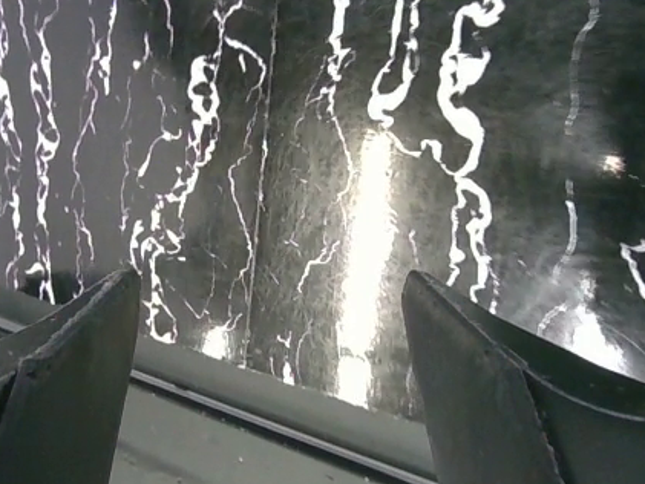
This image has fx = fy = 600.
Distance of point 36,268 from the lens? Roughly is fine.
49 cm.
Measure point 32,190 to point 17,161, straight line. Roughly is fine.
Roughly 3 cm in a straight line.
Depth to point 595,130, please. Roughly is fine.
Point 595,130 sits about 29 cm away.
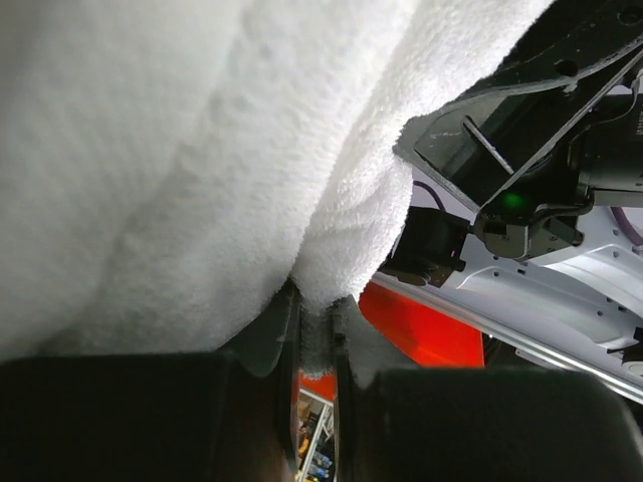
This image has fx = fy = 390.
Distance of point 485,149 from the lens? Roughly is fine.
18 cm.
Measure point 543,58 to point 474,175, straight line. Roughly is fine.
Roughly 5 cm in a straight line.
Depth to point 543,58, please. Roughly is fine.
Point 543,58 sits about 15 cm away.
